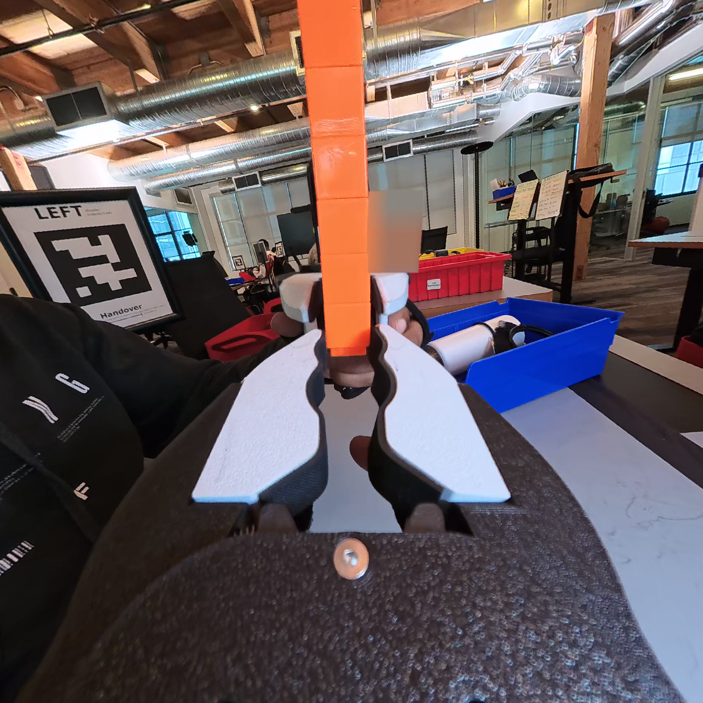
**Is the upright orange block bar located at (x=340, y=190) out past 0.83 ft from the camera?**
No.

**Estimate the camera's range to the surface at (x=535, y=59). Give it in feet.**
~12.5 ft.

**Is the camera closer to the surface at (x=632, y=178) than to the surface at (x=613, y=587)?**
No.

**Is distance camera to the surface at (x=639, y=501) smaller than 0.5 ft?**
No.

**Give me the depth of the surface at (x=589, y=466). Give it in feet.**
~1.0 ft.

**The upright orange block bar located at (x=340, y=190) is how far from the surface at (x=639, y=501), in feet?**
~1.2 ft.

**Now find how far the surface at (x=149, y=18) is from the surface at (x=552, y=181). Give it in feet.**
~13.6 ft.

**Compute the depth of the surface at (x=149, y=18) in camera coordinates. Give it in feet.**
~9.6 ft.

